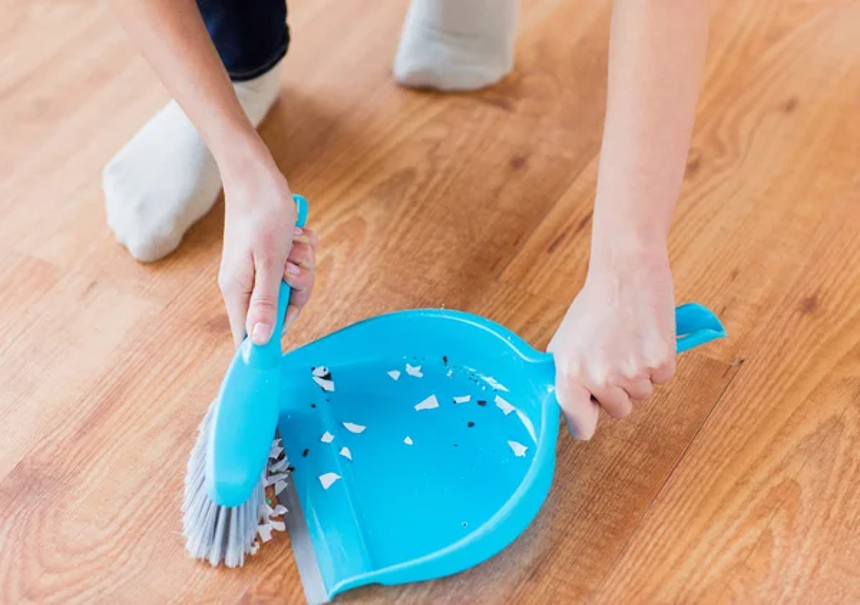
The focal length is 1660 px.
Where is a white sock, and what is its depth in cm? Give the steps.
Position in the image: (171, 175)
Edges: (116, 238), (277, 66)
Size in pixels = √((277 - 116)² + (238 - 66)²) = 236 px
Physical size ≈ 17.6 cm
Distance from the camera = focal length · physical size / size in pixels = 1660 · 17.6 / 236 = 123.8 cm
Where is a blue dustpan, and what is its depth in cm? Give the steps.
Position in the image: (420, 450)
Edges: (287, 523), (695, 304)
Size in pixels = √((695 - 287)² + (523 - 304)²) = 463 px
Physical size ≈ 29.3 cm
Distance from the camera = focal length · physical size / size in pixels = 1660 · 29.3 / 463 = 105.0 cm
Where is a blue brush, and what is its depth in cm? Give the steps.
Position in the image: (237, 448)
Edges: (208, 559), (300, 198)
Size in pixels = √((300 - 208)² + (559 - 198)²) = 373 px
Physical size ≈ 22.3 cm
Distance from the camera = focal length · physical size / size in pixels = 1660 · 22.3 / 373 = 99.2 cm
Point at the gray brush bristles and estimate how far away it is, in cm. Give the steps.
Position in the image: (212, 518)
Edges: (209, 406), (231, 567)
Size in pixels = √((231 - 209)² + (567 - 406)²) = 162 px
Physical size ≈ 9.9 cm
Distance from the camera = focal length · physical size / size in pixels = 1660 · 9.9 / 162 = 101.4 cm
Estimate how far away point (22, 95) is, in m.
1.36
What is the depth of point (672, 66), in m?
1.01
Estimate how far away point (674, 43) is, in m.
1.01
